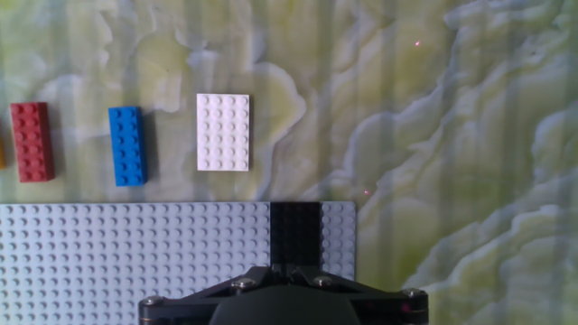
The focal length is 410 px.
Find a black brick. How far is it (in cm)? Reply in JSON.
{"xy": [295, 232], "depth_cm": 26.3}
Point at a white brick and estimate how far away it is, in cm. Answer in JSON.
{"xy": [222, 133], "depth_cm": 25.4}
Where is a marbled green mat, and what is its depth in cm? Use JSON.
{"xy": [433, 107], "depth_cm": 26.0}
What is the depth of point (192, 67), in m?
0.251
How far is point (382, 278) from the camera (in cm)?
27.4
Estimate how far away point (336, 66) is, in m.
0.254
